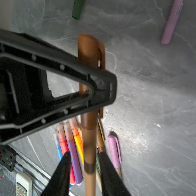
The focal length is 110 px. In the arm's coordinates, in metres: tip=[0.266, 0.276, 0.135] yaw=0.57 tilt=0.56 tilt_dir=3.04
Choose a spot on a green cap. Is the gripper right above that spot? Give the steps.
Green cap: at (77, 9)
Where the gripper would land: (83, 157)
Offset right in the image ≈ -0.061 m
Offset up in the image ≈ 0.175 m
Image right, in the arm's axes = (cos(yaw), sin(yaw)) = (cos(0.57), sin(0.57)) = (0.842, 0.540)
Image up, in the arm's axes = (-sin(yaw), cos(yaw)) = (-0.540, 0.842)
Move = offset right × image right + offset up × image up = -0.061 × (0.842, 0.540) + 0.175 × (-0.540, 0.842) = (-0.146, 0.114) m
Goal = tip + move = (0.266, 0.276) + (-0.146, 0.114) = (0.120, 0.390) m
Length of the move = √((-0.146)² + 0.114²) = 0.185 m
Lined up (within 0.02 m)? 0.185 ≥ 0.02, so no
